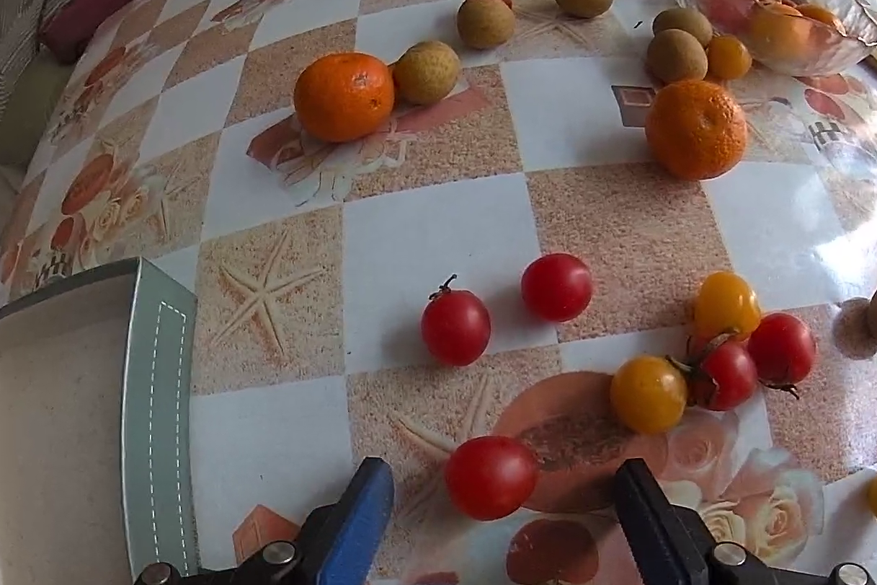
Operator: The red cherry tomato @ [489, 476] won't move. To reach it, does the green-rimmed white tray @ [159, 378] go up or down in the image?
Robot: Down.
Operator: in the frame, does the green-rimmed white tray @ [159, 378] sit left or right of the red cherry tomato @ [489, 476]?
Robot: Left.
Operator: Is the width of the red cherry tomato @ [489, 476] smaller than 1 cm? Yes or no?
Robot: No.
